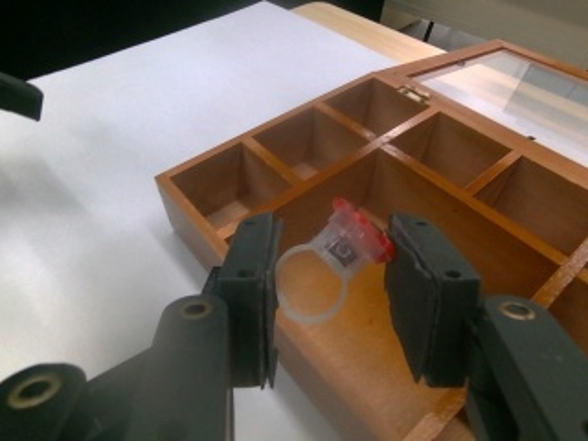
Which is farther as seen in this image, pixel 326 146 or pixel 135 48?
pixel 135 48

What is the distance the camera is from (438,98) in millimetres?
297

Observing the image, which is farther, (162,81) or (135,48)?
(135,48)

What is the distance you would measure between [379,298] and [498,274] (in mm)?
68

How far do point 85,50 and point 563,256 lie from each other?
80.2cm

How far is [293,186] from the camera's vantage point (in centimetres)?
23.2

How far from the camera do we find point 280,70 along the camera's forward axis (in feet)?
1.38

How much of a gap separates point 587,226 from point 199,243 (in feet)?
0.75

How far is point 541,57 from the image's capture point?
387 millimetres

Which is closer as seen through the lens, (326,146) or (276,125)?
(276,125)

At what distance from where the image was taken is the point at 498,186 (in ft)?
0.82

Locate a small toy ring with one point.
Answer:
(326, 271)

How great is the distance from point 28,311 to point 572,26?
4.976ft

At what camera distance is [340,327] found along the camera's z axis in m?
0.23

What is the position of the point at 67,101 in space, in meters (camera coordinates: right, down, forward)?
(-0.224, -0.117, 0.393)

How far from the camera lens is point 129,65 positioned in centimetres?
43.9

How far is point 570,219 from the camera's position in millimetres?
240

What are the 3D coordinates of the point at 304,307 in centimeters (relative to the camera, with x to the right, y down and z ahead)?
(0.6, 5.1, 23.5)
